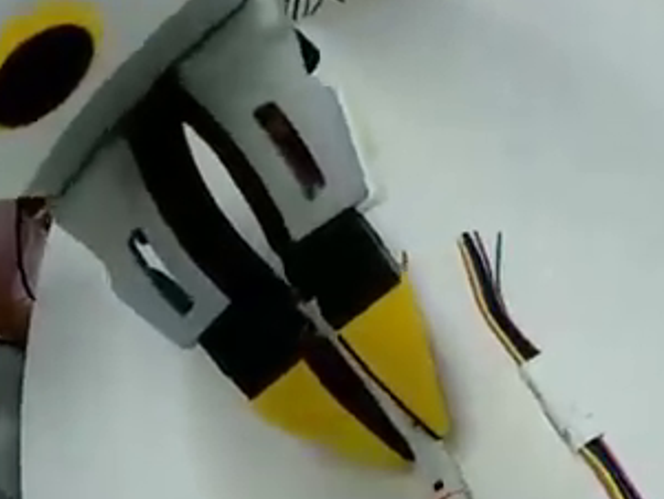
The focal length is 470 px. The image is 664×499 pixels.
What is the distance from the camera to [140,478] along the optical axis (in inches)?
6.88

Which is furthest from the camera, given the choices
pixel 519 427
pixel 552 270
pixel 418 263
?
pixel 418 263

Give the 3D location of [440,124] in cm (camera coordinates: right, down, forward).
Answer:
(5.6, -7.0, 24.9)

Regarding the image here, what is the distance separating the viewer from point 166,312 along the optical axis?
4.93 inches

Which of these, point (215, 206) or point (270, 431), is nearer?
point (215, 206)

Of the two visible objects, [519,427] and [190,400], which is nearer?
[519,427]

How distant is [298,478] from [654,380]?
12.7 centimetres

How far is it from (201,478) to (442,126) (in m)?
0.208

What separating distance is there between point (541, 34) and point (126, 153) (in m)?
0.300

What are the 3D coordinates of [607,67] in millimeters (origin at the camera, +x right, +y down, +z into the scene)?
(162, -126, 244)

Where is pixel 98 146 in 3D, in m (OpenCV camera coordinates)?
(-0.066, -0.030, 0.115)

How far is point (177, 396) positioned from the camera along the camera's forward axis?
0.635ft

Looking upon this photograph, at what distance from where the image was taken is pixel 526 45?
28.9 centimetres

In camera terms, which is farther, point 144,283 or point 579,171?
point 579,171

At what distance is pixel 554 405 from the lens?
5.06 inches

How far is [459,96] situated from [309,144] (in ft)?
0.602

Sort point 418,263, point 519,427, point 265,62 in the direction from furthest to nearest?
point 418,263 > point 519,427 > point 265,62

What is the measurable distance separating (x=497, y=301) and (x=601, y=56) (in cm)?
21.1

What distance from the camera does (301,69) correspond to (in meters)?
0.109

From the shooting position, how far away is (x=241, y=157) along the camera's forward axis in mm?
117

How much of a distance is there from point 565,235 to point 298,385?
121 millimetres

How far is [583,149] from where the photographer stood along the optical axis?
0.200 m

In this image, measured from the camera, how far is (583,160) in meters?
0.195
